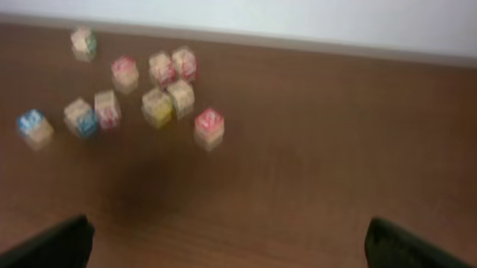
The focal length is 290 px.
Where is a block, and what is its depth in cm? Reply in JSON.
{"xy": [34, 127], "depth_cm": 40.4}
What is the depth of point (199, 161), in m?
0.390
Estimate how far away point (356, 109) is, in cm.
43.9
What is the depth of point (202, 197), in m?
0.356
